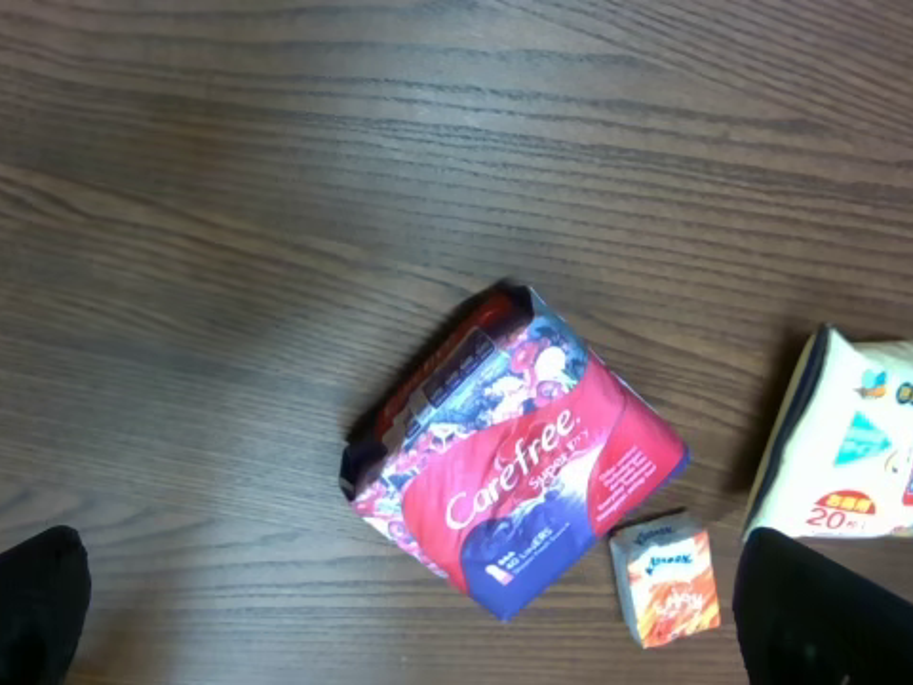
The packet at pixel (514, 448) sits 27 centimetres from the camera.
In reality, the packet at pixel (514, 448) is 13 centimetres wide.
